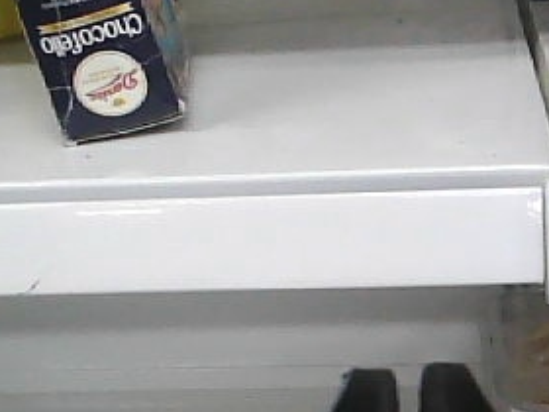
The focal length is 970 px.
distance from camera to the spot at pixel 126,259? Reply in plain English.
Its depth is about 11.9in.
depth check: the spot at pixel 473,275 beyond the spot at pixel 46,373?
No
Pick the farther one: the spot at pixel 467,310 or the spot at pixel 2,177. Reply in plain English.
The spot at pixel 467,310 is deeper.
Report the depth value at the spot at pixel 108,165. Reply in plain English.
The camera is 12.8in from the spot at pixel 108,165.
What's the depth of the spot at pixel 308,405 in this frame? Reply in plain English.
I'd estimate 28.1in.
